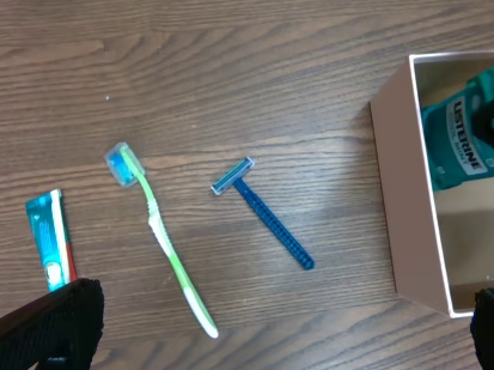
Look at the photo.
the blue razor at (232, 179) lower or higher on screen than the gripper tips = higher
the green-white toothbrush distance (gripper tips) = 0.291 meters
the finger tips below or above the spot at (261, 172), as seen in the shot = below
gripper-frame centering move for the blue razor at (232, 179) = left by 0.047 meters / down by 0.092 meters
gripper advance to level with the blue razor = 0.234 meters
